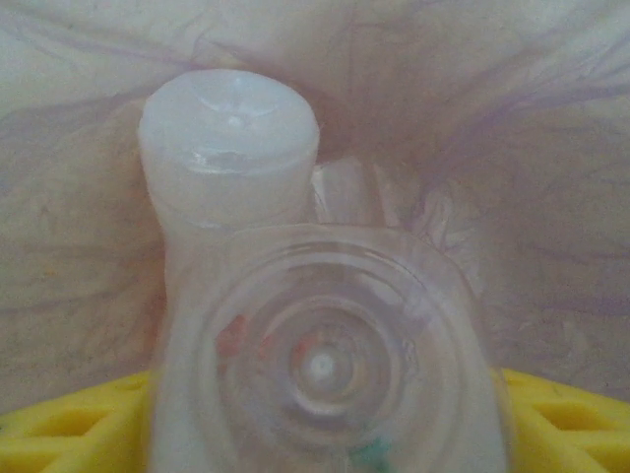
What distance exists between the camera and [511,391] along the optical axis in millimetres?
74

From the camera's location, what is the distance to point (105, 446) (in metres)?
0.06

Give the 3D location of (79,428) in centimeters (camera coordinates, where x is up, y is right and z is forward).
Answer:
(-3.6, -4.5, 7.1)

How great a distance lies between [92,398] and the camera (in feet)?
0.24

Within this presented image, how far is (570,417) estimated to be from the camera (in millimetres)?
71

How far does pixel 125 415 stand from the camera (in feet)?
0.22

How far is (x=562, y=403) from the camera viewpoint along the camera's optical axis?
7.1 centimetres

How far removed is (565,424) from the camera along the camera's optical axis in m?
0.07

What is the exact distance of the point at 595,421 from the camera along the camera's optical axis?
67 mm

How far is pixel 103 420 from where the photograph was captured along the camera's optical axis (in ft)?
0.21
